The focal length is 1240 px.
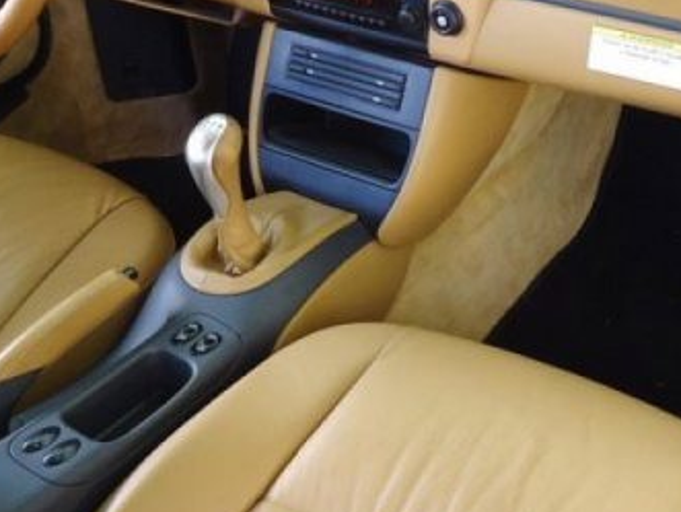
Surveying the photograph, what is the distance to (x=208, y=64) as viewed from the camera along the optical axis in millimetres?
2305

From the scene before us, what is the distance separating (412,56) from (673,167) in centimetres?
63

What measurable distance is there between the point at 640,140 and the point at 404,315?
0.53m

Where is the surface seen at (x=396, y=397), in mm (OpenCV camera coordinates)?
(57, 145, 1266)

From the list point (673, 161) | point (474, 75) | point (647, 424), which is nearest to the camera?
point (647, 424)

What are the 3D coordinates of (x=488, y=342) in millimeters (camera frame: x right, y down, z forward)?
(229, 133, 1910)

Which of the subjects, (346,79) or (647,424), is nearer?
(647,424)

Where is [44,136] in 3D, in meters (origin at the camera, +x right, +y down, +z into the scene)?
(-0.55, -0.22, 2.33)

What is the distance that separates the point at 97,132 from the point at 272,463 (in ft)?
4.09

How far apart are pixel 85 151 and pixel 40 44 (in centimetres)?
21

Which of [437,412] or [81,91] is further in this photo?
[81,91]

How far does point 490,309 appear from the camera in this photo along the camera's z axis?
6.25 ft

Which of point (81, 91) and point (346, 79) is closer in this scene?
point (346, 79)

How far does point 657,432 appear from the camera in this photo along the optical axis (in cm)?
120

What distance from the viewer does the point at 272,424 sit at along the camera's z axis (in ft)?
4.09

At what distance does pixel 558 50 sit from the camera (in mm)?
1435

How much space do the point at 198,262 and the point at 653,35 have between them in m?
0.60

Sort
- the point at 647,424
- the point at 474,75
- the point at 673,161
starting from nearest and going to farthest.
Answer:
the point at 647,424
the point at 474,75
the point at 673,161

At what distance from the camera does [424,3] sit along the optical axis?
1.50 meters

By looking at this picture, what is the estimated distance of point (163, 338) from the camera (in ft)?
4.73

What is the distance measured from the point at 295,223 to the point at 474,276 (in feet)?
1.20

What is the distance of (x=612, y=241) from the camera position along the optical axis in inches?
78.4

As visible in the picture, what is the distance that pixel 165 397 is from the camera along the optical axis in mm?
1386
